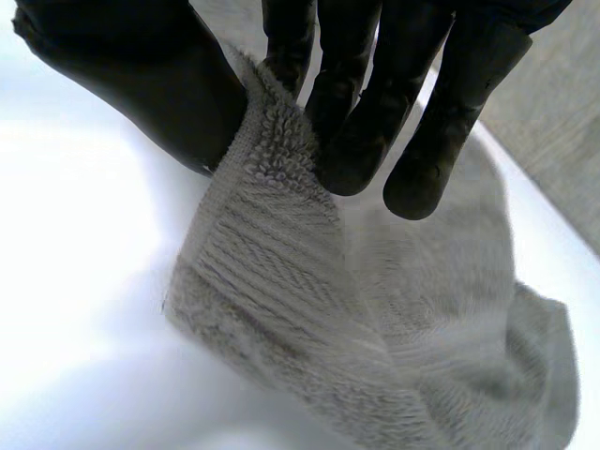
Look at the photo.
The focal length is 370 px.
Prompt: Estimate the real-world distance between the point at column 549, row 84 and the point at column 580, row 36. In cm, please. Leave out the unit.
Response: 7.1

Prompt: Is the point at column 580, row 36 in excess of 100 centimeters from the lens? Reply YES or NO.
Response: NO.

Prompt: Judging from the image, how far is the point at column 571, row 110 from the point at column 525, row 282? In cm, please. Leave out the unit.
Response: 30.7

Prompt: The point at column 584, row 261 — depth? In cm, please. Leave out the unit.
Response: 50.8

